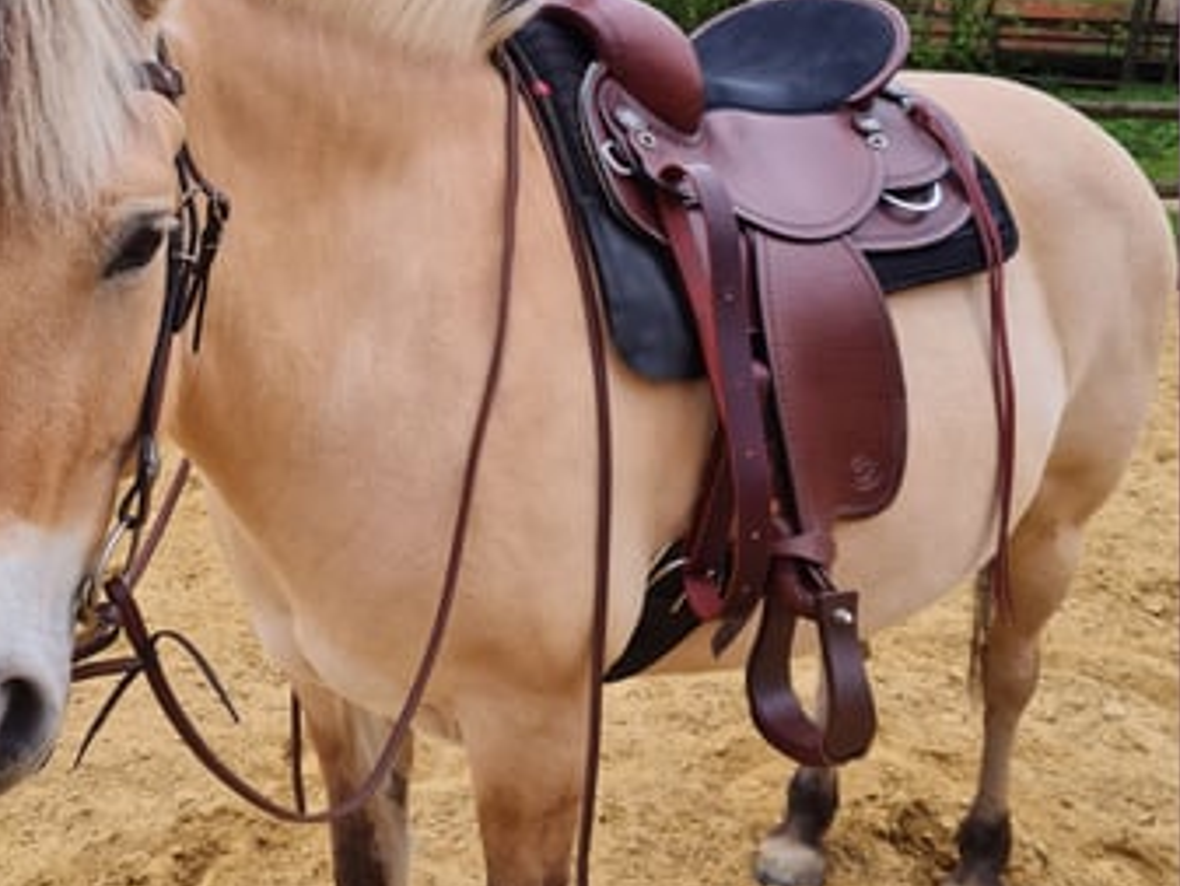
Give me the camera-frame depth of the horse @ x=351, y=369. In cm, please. 141 cm.
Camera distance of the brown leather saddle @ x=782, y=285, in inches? 63 in.
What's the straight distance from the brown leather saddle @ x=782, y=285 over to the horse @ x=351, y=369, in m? 0.50 m.
